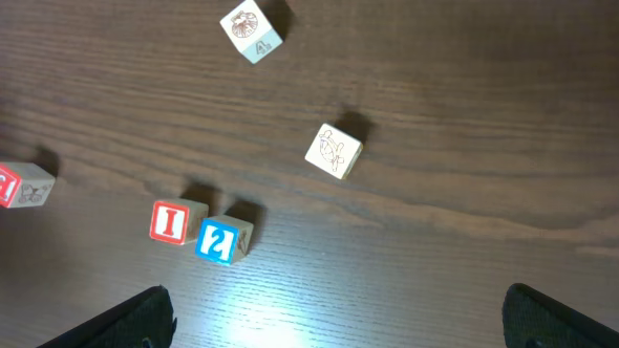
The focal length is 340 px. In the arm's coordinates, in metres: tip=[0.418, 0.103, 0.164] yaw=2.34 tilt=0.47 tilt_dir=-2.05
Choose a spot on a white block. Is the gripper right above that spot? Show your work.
White block: pixel (334, 151)
Where the gripper would land: (368, 236)
Offset right in the picture ≈ -0.022 m
Offset up in the picture ≈ 0.063 m
Picture right, in the arm's axes = (cos(yaw), sin(yaw)) = (cos(2.34), sin(2.34)) = (-0.696, 0.718)
Picture up, in the arm's axes = (-sin(yaw), cos(yaw)) = (-0.718, -0.696)
Move = offset right × picture right + offset up × picture up = -0.022 × (-0.696, 0.718) + 0.063 × (-0.718, -0.696) = (-0.030, -0.060) m
Goal = tip + move = (0.418, 0.103) + (-0.030, -0.060) = (0.388, 0.043) m
Length of the move = √((-0.030)² + (-0.060)²) = 0.067 m
Lined up (within 0.02 m)? 0.067 ≥ 0.02, so no
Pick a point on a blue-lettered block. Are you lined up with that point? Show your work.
Blue-lettered block: pixel (225, 236)
Where the gripper would land: (368, 236)
Offset right in the picture ≈ -0.105 m
Offset up in the picture ≈ 0.001 m
Picture right, in the arm's axes = (cos(yaw), sin(yaw)) = (cos(2.34), sin(2.34)) = (-0.696, 0.718)
Picture up, in the arm's axes = (-sin(yaw), cos(yaw)) = (-0.718, -0.696)
Move = offset right × picture right + offset up × picture up = -0.105 × (-0.696, 0.718) + 0.001 × (-0.718, -0.696) = (0.072, -0.076) m
Goal = tip + move = (0.418, 0.103) + (0.072, -0.076) = (0.490, 0.027) m
Length of the move = √(0.072² + (-0.076)²) = 0.105 m
Lined up (within 0.02 m)? 0.105 ≥ 0.02, so no
